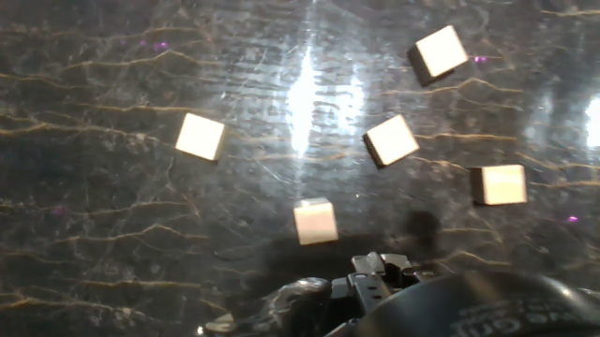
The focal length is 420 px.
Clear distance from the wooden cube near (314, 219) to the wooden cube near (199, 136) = 7.1 cm
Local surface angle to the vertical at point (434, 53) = 88 degrees
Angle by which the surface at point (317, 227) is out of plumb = 88 degrees
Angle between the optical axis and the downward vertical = 0 degrees
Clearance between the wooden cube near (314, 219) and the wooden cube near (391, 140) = 4.9 cm
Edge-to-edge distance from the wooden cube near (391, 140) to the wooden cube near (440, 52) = 3.7 cm
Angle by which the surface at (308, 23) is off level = 0 degrees
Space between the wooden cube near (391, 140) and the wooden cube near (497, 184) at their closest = 5.1 cm
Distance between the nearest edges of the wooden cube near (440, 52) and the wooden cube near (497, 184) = 7.8 cm
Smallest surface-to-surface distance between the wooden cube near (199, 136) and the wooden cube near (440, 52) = 15.9 cm
